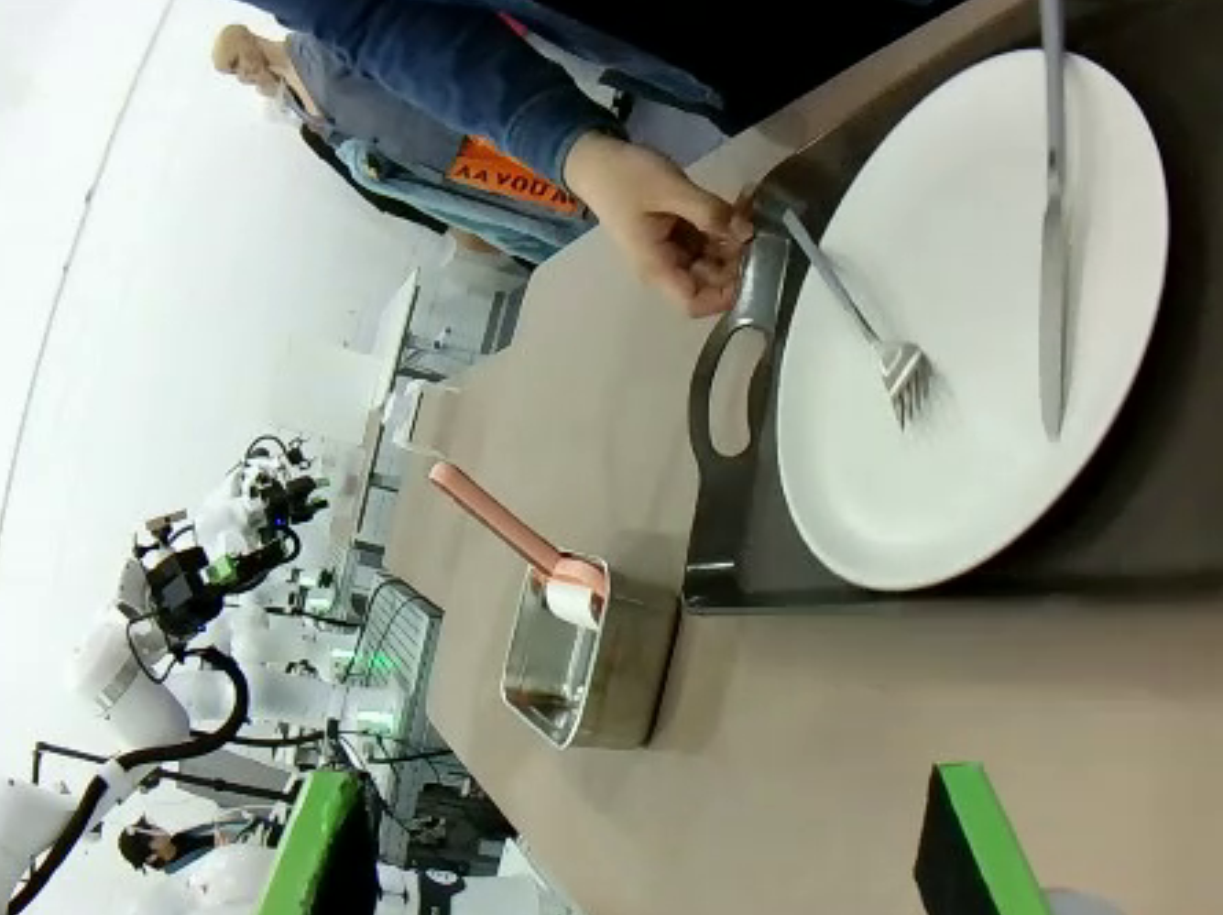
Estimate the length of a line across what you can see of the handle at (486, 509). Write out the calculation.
Actual size: about 10.7 cm
Edge pixels: (436, 468), (557, 567)
Size in the image = sqrt((557 - 436)^2 + (567 - 468)^2) = 156 px
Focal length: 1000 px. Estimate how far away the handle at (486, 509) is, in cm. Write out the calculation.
Distance from the camera = focal length * actual size / size in the image = 1000 * 10.7 / 156 = 68.6 cm
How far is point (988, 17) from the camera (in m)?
0.477
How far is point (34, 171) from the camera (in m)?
3.841
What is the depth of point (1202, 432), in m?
0.310
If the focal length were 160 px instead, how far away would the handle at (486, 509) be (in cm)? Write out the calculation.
Distance from the camera = focal length * actual size / size in the image = 160 * 10.7 / 156 = 11.0 cm
